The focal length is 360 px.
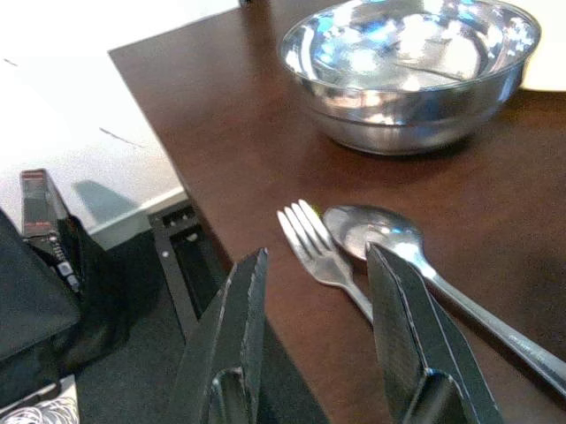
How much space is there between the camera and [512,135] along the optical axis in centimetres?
25.2

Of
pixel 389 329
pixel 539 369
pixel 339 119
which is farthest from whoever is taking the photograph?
pixel 339 119

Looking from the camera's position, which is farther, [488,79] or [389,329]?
[488,79]

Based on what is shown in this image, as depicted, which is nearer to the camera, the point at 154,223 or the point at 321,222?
the point at 321,222

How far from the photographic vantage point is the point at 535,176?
222 mm

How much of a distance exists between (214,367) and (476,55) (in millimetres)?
273

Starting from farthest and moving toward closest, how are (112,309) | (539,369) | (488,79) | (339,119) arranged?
(112,309)
(339,119)
(488,79)
(539,369)

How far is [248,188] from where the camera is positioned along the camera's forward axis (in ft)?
0.847

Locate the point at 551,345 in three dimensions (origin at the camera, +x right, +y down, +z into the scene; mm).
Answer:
(114, 58, 153)

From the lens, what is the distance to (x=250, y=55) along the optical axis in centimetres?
43.8

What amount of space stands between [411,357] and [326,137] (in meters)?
0.233

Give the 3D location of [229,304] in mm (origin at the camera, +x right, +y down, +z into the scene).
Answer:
(-13, 22, 82)

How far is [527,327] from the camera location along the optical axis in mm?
160

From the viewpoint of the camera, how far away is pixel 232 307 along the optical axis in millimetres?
81

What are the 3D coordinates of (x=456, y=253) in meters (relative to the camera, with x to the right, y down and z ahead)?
(0.092, 0.023, 0.192)

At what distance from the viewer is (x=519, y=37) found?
0.225m

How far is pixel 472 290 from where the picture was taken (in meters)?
0.176

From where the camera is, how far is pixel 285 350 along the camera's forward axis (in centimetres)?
17.3

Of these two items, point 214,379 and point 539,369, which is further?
point 539,369

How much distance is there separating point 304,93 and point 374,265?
160 millimetres

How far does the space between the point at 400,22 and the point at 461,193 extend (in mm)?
155

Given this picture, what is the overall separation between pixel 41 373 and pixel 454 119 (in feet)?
2.980

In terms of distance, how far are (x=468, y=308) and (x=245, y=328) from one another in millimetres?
131
